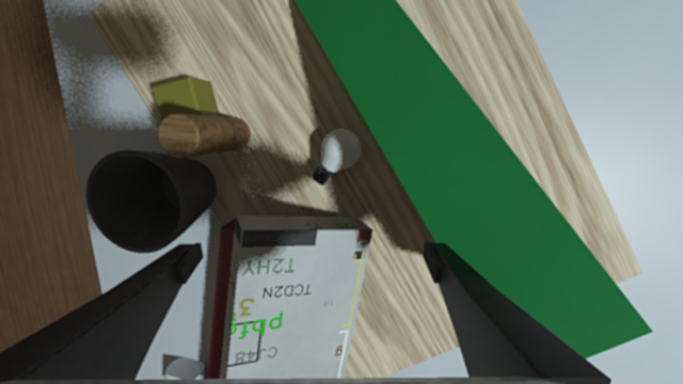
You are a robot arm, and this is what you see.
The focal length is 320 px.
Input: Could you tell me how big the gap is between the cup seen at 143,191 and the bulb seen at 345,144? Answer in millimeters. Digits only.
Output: 72
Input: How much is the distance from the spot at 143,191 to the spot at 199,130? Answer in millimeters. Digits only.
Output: 97
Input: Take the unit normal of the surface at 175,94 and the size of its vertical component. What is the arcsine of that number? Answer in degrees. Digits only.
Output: 90
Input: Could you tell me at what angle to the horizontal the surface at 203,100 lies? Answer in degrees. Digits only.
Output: 90
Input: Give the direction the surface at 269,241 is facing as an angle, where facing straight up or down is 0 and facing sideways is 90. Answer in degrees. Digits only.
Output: 32
